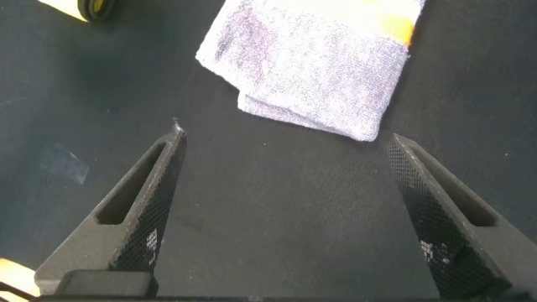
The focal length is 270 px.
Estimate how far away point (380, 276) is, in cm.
28.5
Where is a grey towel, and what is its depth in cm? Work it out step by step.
Pixel: (312, 68)
Opposite edges: (204, 39), (390, 96)
Apparent span = sqrt((390 - 204)^2 + (96 - 39)^2) = 195 px
Real span: about 16.8 cm
Distance from the camera = focal length * real span / apparent span = 270 * 16.8 / 195 = 23.3 cm
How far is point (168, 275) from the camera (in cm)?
31.4
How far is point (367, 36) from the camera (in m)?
0.228
